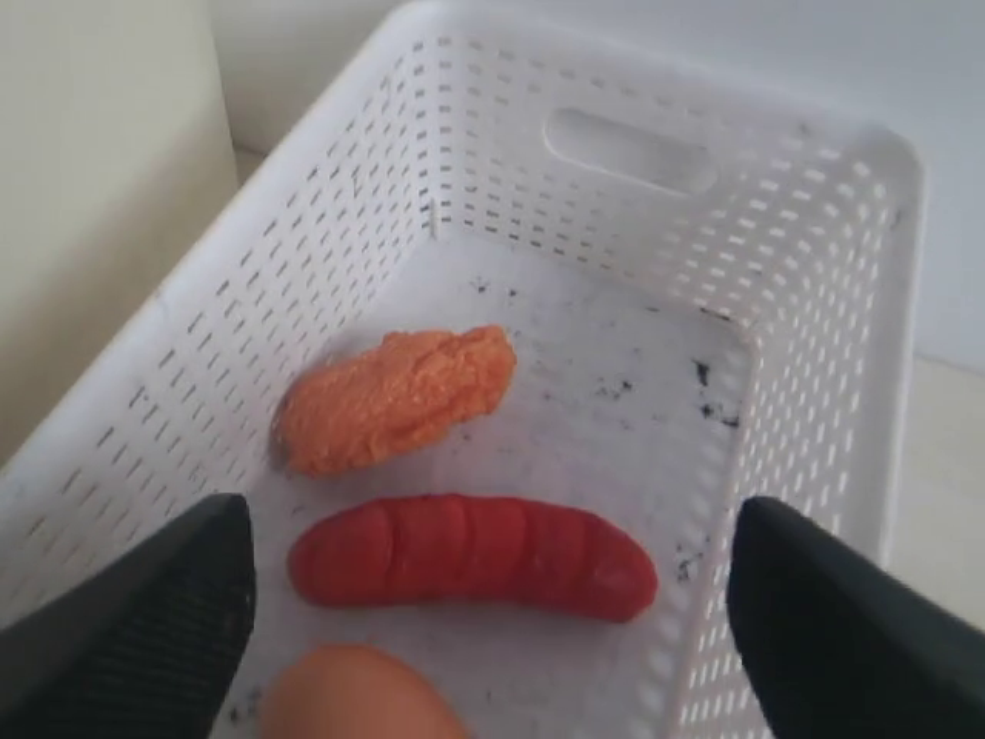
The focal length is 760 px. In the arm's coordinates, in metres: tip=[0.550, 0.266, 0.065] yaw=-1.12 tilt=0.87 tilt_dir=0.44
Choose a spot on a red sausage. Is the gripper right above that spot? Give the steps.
Red sausage: at (470, 556)
Where the gripper would land: (477, 639)
Gap right in the image ≈ -0.002 m
Gap up in the image ≈ 0.016 m
Image right, in the arm's axes = (cos(yaw), sin(yaw)) = (cos(-1.12), sin(-1.12)) = (0.436, -0.900)
Image up, in the arm's axes = (-sin(yaw), cos(yaw)) = (0.900, 0.436)
Move = gap right × image right + gap up × image up = -0.002 × (0.436, -0.900) + 0.016 × (0.900, 0.436) = (0.014, 0.009) m
Goal = tip + move = (0.550, 0.266) + (0.014, 0.009) = (0.564, 0.275) m
Length of the move = √(0.014² + 0.009²) = 0.017 m
Lined up (within 0.02 m)? 0.017 < 0.02, so yes
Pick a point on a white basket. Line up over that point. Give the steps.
White basket: at (801, 308)
Where the gripper would land: (477, 639)
Gap right in the image ≈ 0.095 m
Gap up in the image ≈ 0.092 m
Image right, in the arm's axes = (cos(yaw), sin(yaw)) = (cos(-1.12), sin(-1.12)) = (0.436, -0.900)
Image up, in the arm's axes = (-sin(yaw), cos(yaw)) = (0.900, 0.436)
Move = gap right × image right + gap up × image up = 0.095 × (0.436, -0.900) + 0.092 × (0.900, 0.436) = (0.124, -0.045) m
Goal = tip + move = (0.550, 0.266) + (0.124, -0.045) = (0.674, 0.221) m
Length of the move = √(0.124² + (-0.045)²) = 0.132 m
Lined up to begin with (within 0.02 m)? 0.132 ≥ 0.02, so no
